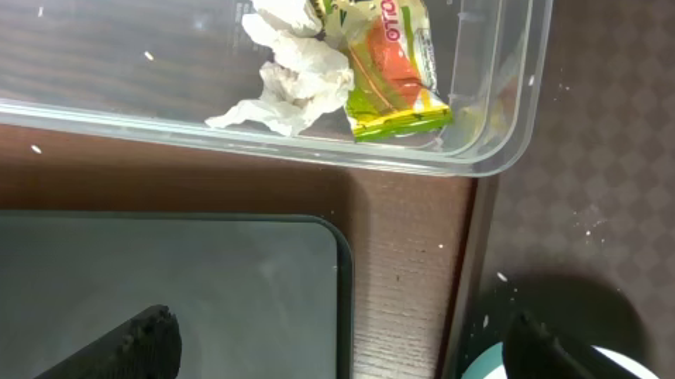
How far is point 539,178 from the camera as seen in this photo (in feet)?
0.85

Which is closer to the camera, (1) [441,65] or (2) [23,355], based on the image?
(1) [441,65]

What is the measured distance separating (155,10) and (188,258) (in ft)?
0.48

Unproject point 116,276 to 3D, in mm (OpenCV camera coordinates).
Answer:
(-133, 52, 276)

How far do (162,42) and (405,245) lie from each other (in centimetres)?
18.5

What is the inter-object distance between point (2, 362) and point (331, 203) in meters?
0.23

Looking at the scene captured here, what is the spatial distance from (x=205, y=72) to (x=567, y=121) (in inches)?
8.26

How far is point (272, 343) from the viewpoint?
0.896ft

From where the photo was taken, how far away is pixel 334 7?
0.24 meters

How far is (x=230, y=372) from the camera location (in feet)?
0.91

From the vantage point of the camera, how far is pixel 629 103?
0.832ft

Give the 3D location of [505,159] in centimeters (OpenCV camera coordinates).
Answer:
(6.0, -1.1, 16.3)

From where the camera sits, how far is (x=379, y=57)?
243 mm

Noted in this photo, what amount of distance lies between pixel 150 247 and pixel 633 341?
0.938 feet

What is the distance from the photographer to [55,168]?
276mm

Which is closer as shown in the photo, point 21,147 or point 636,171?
point 636,171

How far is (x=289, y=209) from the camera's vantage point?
0.27 metres

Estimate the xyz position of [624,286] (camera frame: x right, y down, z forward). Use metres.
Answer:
(0.164, 0.055, 0.260)

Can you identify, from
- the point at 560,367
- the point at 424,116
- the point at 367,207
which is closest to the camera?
the point at 560,367

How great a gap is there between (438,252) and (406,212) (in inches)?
1.19

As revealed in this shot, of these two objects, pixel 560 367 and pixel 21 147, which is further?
pixel 21 147

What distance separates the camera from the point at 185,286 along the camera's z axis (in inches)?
10.78

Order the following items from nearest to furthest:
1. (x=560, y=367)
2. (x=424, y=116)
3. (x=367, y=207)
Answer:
(x=560, y=367), (x=424, y=116), (x=367, y=207)
